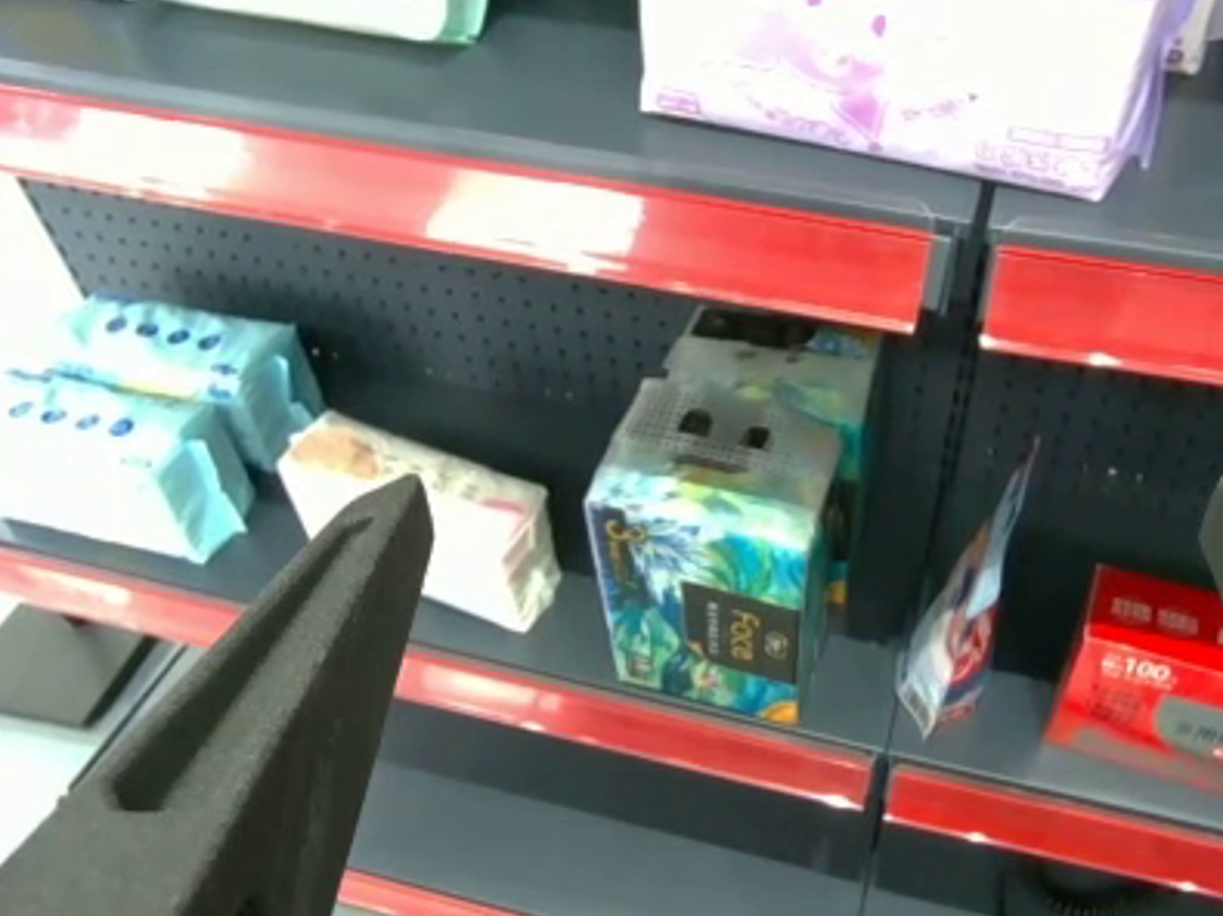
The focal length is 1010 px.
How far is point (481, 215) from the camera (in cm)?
42.2
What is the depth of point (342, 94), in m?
0.443
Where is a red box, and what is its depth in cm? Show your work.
Pixel: (1159, 688)
Edge pixels: (1172, 750), (1201, 589)
Span in the image = sqrt((1201 - 1172)^2 + (750 - 589)^2) = 164 px
Actual span: about 10.4 cm
Depth = focal length * actual span / span in the image = 1010 * 10.4 / 164 = 64.0 cm
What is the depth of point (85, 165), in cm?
46.8
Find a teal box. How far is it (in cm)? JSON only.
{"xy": [710, 487], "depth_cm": 56.7}
